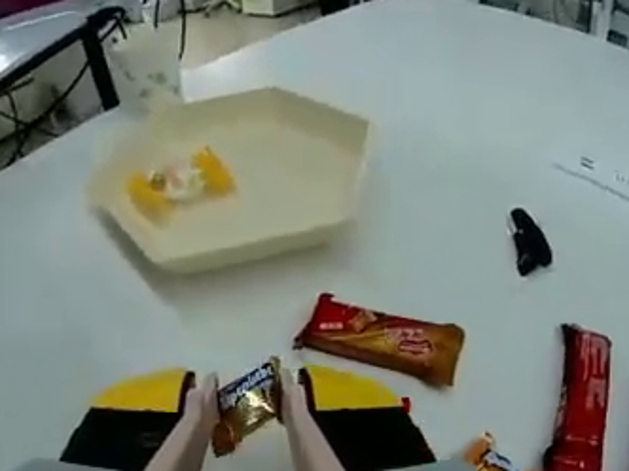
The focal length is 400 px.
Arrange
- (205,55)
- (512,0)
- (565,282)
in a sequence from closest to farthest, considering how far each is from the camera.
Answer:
1. (565,282)
2. (512,0)
3. (205,55)

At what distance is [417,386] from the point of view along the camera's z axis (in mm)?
189

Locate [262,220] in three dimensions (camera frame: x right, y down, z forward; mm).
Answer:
(-36, -10, 274)

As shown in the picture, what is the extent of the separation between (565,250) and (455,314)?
0.107m

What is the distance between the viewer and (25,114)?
2059 mm

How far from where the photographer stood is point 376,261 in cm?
24.9

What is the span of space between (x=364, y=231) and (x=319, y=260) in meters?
0.039

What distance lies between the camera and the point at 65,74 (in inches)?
76.85

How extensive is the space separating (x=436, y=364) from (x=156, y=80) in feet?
1.215

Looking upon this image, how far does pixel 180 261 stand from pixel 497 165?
0.265m

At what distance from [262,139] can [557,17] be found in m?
2.470

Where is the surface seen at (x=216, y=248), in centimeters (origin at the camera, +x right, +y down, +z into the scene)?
(-5.3, 0.8, 21.4)

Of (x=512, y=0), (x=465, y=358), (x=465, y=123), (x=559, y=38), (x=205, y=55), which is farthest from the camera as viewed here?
(x=205, y=55)

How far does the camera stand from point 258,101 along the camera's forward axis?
0.359m

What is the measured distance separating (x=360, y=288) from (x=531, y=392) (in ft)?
0.390

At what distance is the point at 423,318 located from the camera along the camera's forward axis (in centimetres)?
21.9

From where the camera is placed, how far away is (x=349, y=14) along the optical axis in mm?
687

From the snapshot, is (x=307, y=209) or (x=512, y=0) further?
(x=512, y=0)

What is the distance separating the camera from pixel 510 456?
15.6 cm

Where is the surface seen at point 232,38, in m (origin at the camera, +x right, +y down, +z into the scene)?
(-0.661, -1.655, 3.024)

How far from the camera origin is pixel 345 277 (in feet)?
0.792

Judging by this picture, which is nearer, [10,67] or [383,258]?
[383,258]

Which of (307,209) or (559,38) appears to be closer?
(307,209)
